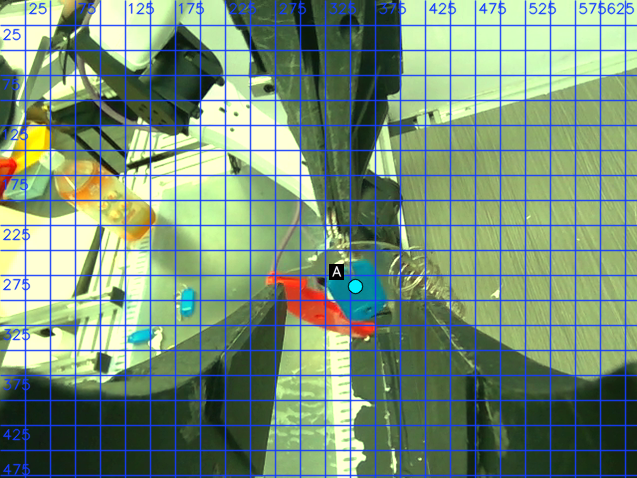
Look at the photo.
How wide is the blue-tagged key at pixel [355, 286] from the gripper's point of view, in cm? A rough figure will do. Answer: 2
